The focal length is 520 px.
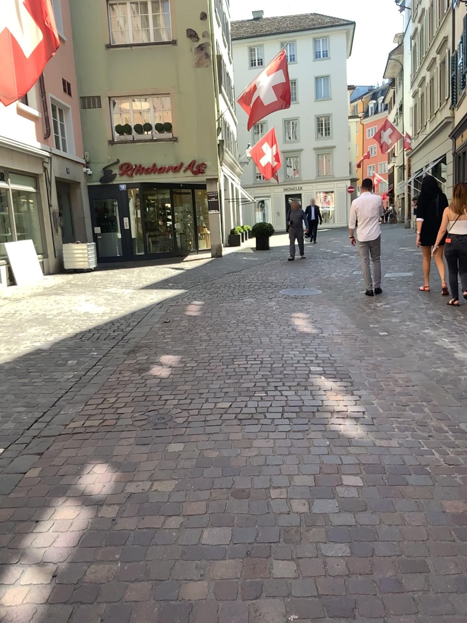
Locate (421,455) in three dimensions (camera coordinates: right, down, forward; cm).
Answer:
(101, 79, 283)

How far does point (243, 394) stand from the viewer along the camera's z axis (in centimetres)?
388

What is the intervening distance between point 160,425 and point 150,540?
4.06 ft

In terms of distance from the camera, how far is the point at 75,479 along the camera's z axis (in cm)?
276

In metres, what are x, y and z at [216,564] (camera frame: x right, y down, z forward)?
(-0.07, 0.98, 2.00)

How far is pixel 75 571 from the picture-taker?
2016 mm

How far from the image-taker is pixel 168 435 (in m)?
3.23

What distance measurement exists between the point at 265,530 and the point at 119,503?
73 centimetres

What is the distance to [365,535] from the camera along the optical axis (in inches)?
84.5

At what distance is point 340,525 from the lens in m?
2.22

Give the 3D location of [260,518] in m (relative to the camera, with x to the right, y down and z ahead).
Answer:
(0.11, 0.92, 2.30)

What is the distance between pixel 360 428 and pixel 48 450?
190 centimetres

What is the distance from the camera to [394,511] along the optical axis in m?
2.31

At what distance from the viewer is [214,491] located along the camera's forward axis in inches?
100.0

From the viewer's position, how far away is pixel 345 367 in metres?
4.43

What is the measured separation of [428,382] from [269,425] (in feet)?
4.84

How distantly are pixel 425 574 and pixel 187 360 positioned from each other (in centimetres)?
320
